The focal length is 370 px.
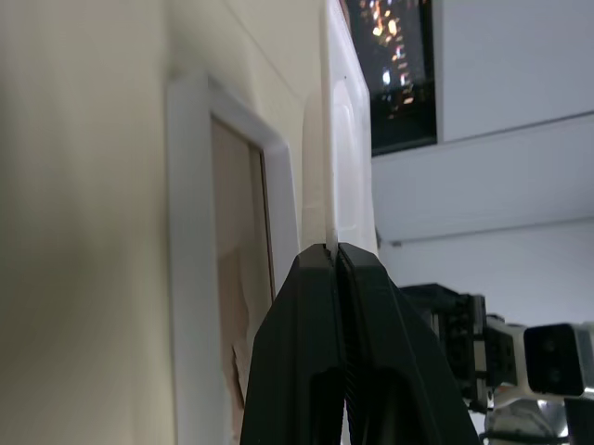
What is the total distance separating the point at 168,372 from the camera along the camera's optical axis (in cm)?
12.9

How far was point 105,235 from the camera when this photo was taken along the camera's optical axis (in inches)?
4.46

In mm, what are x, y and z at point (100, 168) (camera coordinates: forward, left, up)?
(116, 62, 18)

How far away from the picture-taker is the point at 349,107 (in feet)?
0.536

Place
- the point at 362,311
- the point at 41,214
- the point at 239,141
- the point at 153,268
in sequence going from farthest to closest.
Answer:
the point at 239,141
the point at 153,268
the point at 41,214
the point at 362,311

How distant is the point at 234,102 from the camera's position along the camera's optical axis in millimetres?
203

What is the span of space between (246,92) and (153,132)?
106mm

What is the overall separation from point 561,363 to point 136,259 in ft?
0.771

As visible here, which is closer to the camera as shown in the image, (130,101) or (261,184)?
(130,101)

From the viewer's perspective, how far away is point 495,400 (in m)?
0.232

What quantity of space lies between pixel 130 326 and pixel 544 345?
0.230m

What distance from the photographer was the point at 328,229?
0.324 feet

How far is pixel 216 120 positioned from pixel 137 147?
0.233 ft

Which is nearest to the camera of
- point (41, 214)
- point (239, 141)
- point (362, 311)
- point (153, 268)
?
point (362, 311)

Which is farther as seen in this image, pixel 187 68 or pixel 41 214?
pixel 187 68

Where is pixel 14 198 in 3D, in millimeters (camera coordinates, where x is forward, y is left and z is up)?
(91, 71, 6)

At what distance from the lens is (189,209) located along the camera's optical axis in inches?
5.91

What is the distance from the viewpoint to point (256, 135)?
24.1 centimetres

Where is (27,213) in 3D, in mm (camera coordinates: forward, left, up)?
(93, 69, 3)

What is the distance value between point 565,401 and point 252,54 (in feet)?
1.010

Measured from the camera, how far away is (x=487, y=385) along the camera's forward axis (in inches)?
8.94

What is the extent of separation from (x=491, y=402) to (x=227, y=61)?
0.269 m

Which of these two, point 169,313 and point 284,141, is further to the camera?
point 284,141
